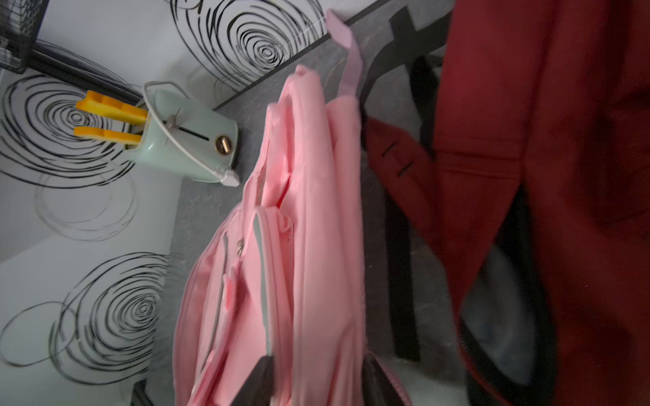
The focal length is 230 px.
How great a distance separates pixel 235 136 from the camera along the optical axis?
47.8cm

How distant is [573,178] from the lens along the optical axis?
0.400ft

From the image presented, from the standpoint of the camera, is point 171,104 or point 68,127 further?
point 68,127

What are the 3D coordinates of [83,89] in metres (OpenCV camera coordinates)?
(-0.557, -0.256, 0.536)

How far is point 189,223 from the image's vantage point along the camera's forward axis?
601 millimetres

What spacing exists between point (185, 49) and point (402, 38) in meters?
0.436

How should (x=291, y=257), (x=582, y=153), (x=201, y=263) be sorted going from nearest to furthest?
(x=291, y=257)
(x=582, y=153)
(x=201, y=263)

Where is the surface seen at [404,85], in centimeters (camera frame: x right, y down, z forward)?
(9.6, -12.7, 25.7)

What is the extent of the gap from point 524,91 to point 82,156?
0.806 meters

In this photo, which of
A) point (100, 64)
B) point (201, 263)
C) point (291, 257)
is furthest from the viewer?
point (100, 64)

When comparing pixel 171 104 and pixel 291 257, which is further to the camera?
pixel 171 104

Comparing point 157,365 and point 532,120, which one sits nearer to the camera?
point 532,120

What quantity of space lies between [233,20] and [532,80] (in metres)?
0.450

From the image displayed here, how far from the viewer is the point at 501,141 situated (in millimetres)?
146

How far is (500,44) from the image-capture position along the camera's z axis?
5.54 inches

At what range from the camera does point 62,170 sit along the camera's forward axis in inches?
20.45

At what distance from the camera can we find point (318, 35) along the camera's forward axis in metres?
0.395

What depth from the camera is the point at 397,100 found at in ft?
0.855

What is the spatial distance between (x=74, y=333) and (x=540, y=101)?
0.832 metres

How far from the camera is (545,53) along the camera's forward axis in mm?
133

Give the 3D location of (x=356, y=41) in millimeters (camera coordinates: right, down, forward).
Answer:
(51, -210, 313)

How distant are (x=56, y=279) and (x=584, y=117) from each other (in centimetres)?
82.9

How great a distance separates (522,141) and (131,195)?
2.552 ft
